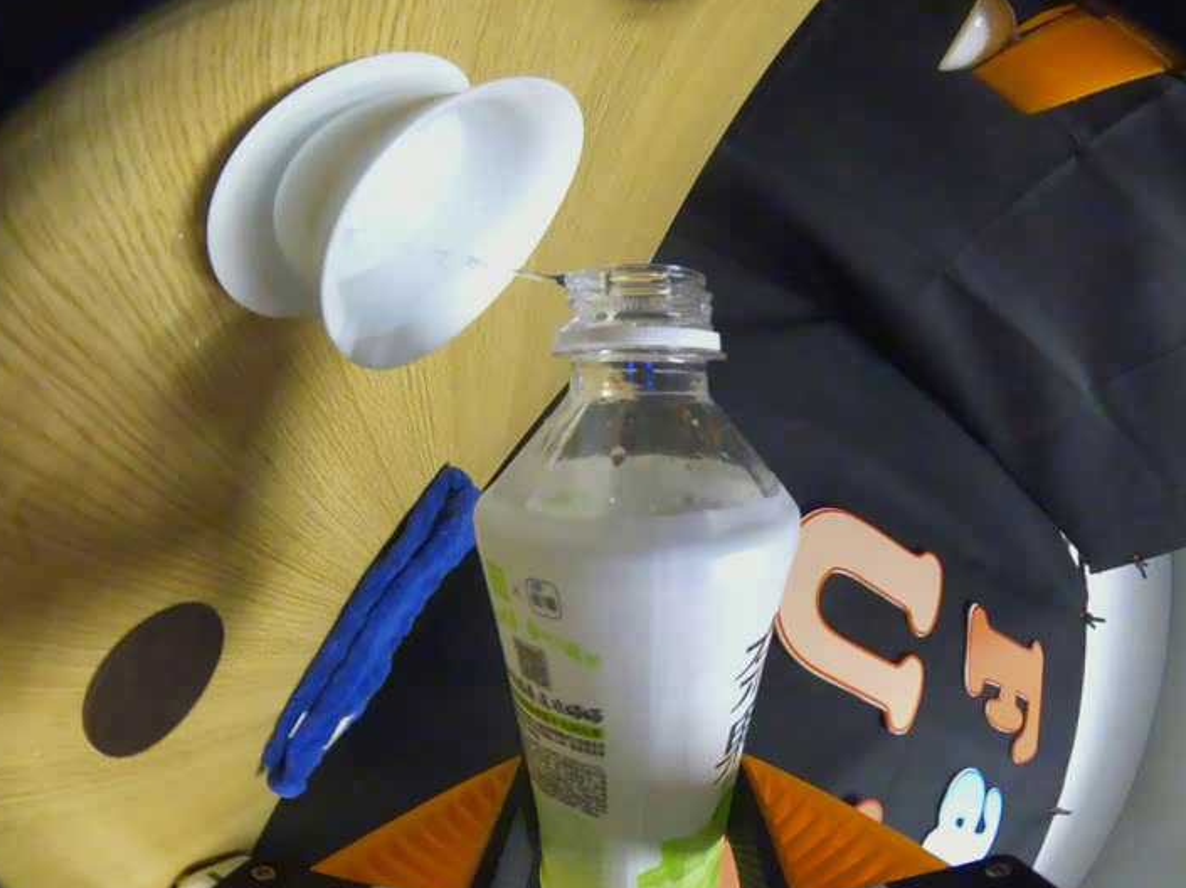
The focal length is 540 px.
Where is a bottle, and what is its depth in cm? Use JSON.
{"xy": [633, 517], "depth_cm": 8.0}
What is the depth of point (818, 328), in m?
0.824
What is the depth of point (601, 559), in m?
0.078
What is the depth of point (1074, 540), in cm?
107.0
